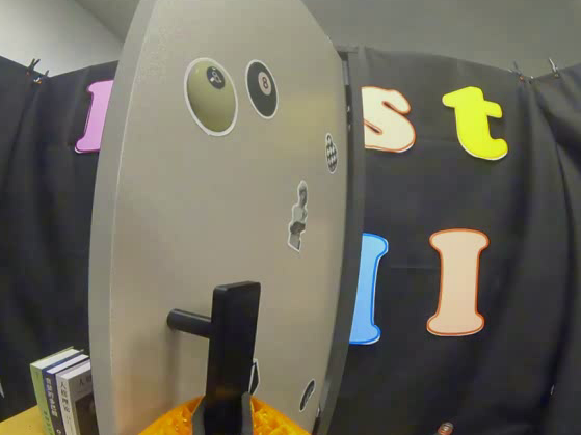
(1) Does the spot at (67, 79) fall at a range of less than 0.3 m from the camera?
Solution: No
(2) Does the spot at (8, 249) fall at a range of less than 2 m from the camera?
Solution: Yes
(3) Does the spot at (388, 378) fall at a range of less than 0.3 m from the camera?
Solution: No
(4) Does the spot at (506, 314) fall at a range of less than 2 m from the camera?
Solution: Yes
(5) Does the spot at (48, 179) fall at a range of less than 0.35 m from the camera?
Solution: No
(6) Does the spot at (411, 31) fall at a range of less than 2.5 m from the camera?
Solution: Yes
